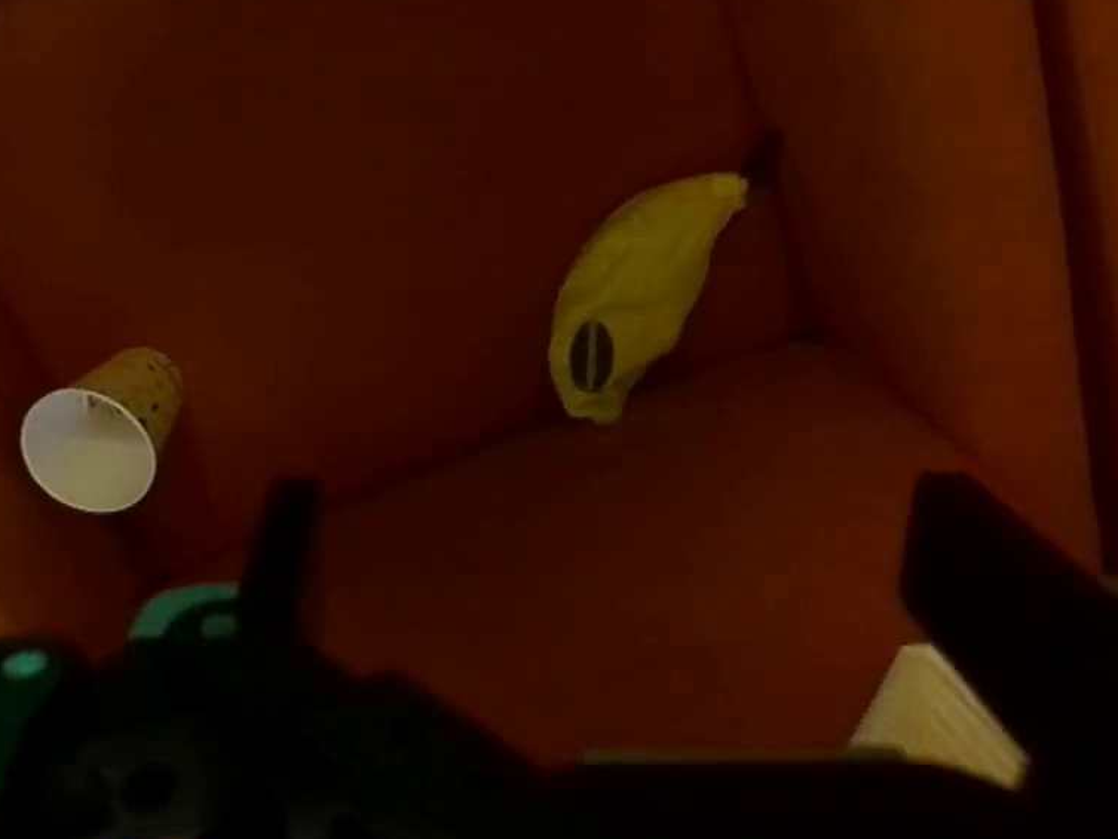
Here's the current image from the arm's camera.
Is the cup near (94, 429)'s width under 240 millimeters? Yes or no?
yes
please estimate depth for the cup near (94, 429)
0.713 meters or so.
